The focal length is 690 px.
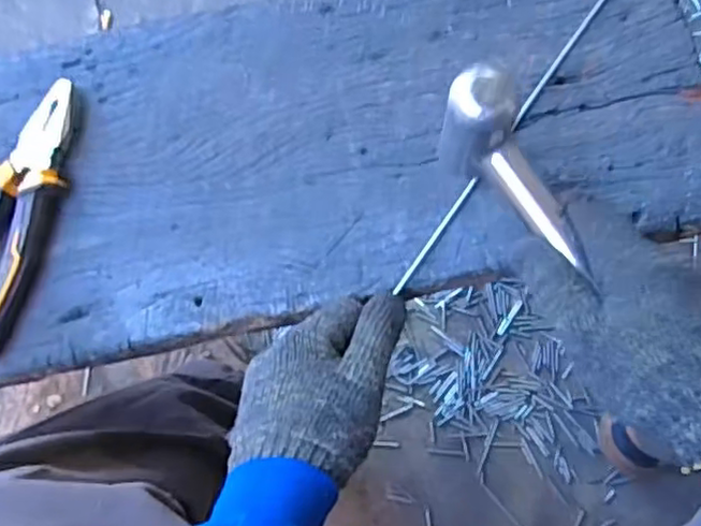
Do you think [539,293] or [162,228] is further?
[162,228]

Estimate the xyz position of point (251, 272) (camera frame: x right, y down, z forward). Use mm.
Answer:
(-62, 5, 483)

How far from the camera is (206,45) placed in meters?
0.539

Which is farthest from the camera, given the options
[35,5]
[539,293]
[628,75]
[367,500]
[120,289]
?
[35,5]

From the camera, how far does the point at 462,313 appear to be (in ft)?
2.763

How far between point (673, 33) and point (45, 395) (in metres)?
0.847

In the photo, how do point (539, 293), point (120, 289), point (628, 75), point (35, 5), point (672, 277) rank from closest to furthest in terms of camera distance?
1. point (672, 277)
2. point (539, 293)
3. point (628, 75)
4. point (120, 289)
5. point (35, 5)

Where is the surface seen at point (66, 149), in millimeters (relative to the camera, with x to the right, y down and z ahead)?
(-200, -84, 540)

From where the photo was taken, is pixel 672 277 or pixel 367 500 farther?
pixel 367 500

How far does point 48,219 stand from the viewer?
1.724 feet

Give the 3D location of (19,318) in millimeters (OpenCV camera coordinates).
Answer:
(-215, 35, 511)

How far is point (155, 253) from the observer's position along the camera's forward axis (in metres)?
0.506

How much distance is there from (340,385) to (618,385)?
15.3cm

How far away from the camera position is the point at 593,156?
44.3 centimetres

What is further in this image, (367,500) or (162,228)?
(367,500)

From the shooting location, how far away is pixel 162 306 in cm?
49.5

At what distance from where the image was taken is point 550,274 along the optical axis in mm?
353

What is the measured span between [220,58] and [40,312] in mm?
217

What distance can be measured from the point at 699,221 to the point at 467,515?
49.7cm

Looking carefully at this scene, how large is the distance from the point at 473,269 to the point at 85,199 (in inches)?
11.23

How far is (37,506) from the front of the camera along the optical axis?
0.424 m

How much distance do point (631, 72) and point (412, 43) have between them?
160 millimetres

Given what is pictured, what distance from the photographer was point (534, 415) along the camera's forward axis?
0.795m
